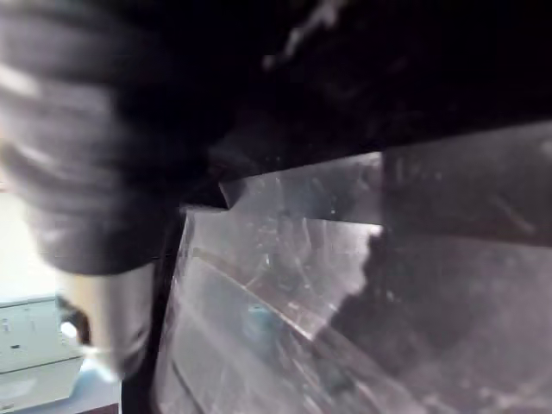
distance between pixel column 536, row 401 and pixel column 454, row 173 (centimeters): 8
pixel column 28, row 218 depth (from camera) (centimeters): 6
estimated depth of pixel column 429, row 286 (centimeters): 8
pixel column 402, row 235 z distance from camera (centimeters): 8
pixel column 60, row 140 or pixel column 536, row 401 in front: pixel column 60, row 140
